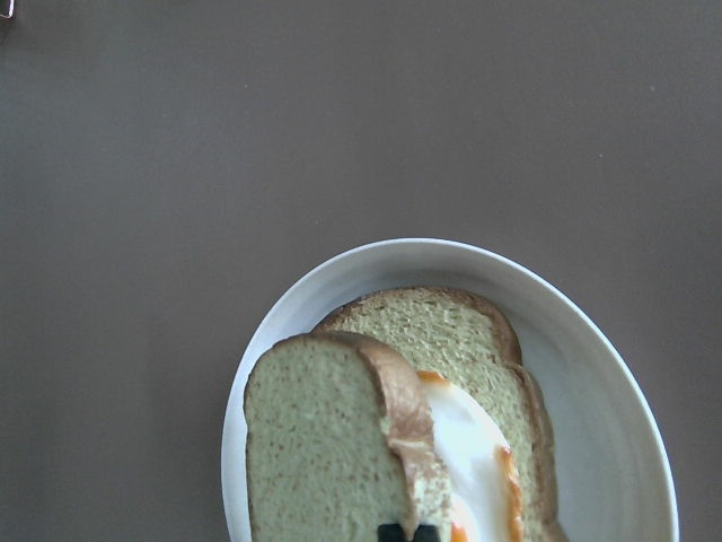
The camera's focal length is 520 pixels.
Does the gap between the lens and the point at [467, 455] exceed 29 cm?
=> Nope
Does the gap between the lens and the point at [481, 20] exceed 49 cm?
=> Nope
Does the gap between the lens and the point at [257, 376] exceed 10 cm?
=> Yep
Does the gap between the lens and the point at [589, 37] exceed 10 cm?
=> Yep
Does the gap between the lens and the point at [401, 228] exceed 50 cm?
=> Nope
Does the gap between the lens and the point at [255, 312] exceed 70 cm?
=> Nope
